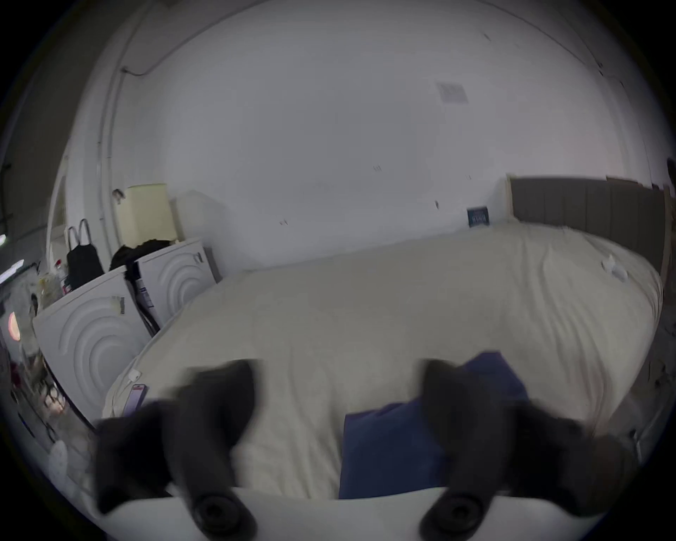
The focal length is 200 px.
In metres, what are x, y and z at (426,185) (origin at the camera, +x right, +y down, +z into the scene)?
(0.551, -0.538, 1.097)

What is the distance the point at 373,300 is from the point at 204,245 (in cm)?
141.0

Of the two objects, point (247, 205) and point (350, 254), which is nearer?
point (350, 254)

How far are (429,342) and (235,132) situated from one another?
5.147ft

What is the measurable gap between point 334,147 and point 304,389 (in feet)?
3.990

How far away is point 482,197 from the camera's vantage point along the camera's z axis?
1079mm

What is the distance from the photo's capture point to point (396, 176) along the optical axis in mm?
1097

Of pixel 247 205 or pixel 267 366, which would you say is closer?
pixel 267 366

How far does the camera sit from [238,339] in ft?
1.618

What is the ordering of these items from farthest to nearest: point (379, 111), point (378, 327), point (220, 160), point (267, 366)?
point (220, 160) → point (379, 111) → point (378, 327) → point (267, 366)

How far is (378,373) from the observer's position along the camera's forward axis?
0.308 meters

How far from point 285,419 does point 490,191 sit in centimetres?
160.4

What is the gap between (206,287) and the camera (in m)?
1.153

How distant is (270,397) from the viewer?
0.972 feet

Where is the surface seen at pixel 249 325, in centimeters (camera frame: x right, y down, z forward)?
(-26.8, 16.3, 55.2)

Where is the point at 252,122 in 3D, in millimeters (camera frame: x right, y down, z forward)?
(-577, -998, 1017)

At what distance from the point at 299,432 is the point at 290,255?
1.155 metres

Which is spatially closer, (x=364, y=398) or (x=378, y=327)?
(x=364, y=398)

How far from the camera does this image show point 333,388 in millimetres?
298

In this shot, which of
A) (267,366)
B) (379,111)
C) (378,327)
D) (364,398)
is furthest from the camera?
(379,111)

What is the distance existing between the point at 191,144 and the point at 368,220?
4.876 feet

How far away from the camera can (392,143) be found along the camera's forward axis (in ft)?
3.382

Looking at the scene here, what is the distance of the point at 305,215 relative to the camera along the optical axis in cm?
121.0
